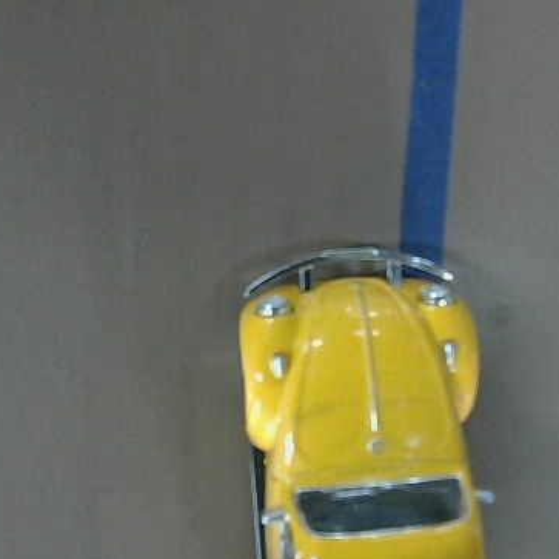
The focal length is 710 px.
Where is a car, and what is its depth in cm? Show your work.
Pixel: (359, 334)
Opposite edges: (259, 497), (475, 489)
Apparent size = sqrt((475 - 259)**2 + (497 - 489)**2) = 216 px
Actual size ~ 4.2 cm
Distance from the camera = focal length * actual size / apparent size = 710 * 4.2 / 216 = 13.8 cm
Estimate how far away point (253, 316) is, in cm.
14.1
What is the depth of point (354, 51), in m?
0.156
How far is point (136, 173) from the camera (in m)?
0.153
